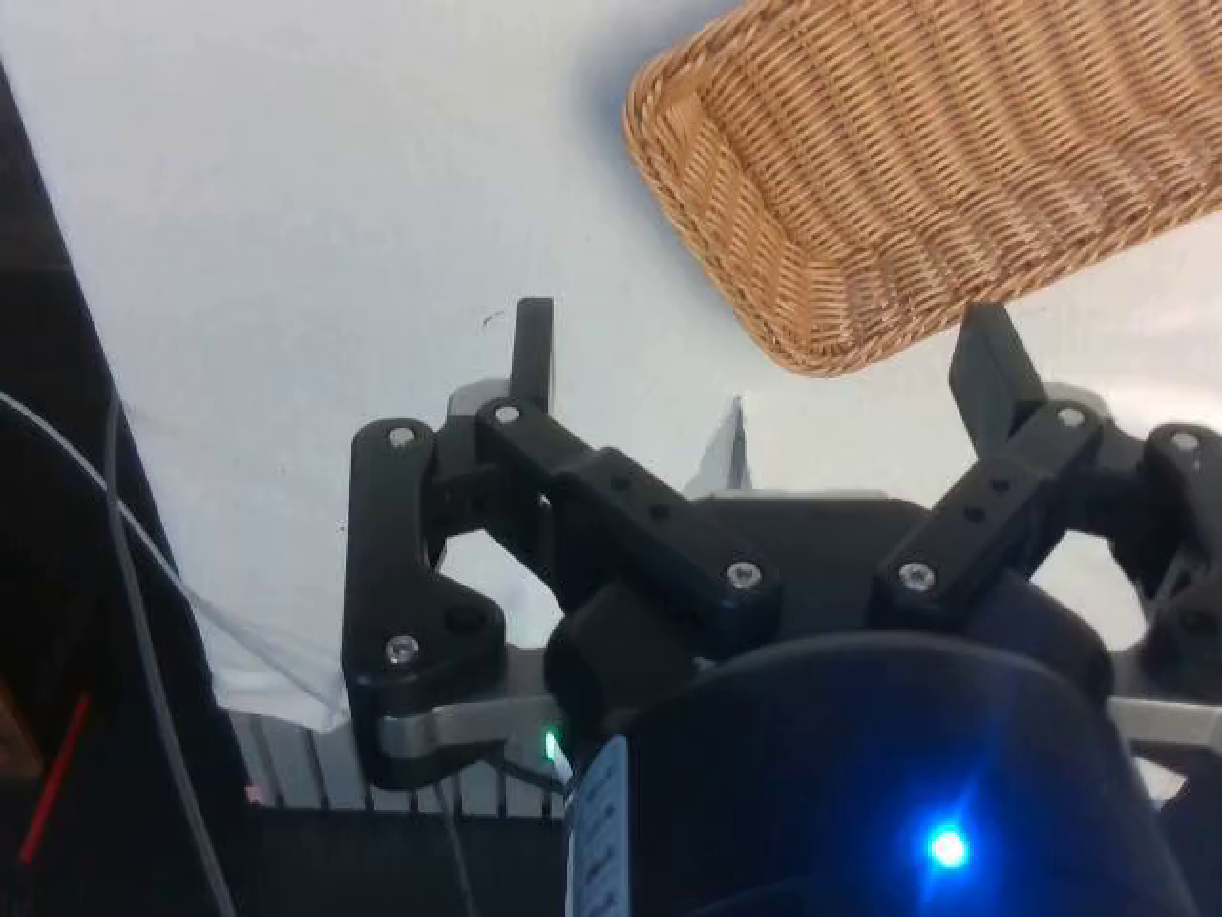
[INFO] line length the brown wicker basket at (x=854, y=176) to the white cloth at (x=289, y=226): 0.30 meters
